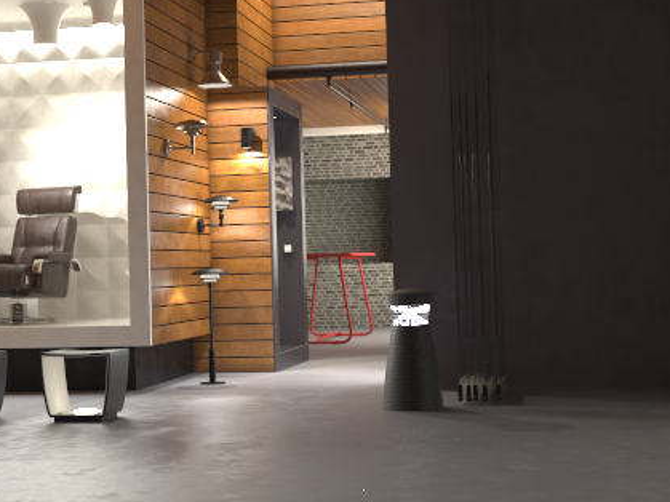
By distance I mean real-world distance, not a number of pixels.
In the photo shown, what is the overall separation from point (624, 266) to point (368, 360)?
361 centimetres

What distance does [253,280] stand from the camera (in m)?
11.4

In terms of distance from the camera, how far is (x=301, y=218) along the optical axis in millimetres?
12673

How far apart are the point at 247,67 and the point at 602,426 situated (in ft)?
18.4

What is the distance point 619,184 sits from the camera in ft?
30.8

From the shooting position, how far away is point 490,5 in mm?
8724

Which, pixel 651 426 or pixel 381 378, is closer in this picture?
pixel 651 426

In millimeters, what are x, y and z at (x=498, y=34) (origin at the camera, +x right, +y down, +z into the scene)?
(1098, -1460, 9538)

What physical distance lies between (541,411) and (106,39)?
215 inches

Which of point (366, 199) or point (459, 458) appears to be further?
point (366, 199)

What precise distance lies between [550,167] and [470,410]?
2.12m

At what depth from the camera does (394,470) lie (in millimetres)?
5790

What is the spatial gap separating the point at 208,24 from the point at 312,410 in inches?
170

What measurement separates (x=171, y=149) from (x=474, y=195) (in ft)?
8.46

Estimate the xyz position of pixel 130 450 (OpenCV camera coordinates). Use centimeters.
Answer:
(-96, 94, 667)

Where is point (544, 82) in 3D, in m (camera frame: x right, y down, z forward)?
(1.40, -1.13, 9.49)

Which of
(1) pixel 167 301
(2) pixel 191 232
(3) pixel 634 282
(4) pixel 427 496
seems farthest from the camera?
(2) pixel 191 232

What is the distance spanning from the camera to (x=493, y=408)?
815 centimetres

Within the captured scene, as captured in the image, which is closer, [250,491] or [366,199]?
[250,491]

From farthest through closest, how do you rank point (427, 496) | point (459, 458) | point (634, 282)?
point (634, 282), point (459, 458), point (427, 496)

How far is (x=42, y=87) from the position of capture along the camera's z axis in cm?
1169

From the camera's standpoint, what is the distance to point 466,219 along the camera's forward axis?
8524mm

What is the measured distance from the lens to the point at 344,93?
1380 centimetres
